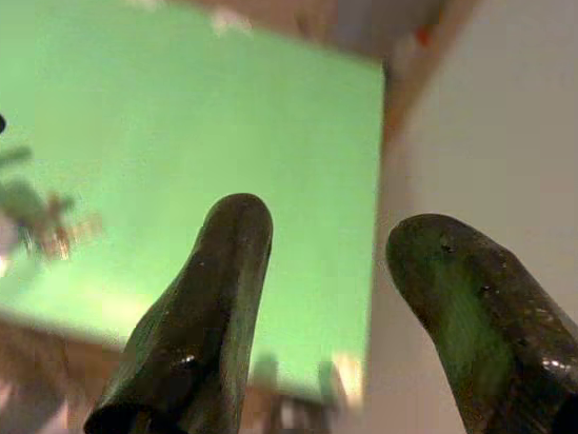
- measured depth of point (77, 161) (centimetres): 35.2
- est. distance point (77, 161) to point (244, 197) (centimetres): 30.5
- point (403, 268) or point (289, 310) nearer camera: point (403, 268)
- point (474, 419) distance from lens (centimetres): 7.2
- sensor-to-point (244, 197) distance (centimetres): 9.7
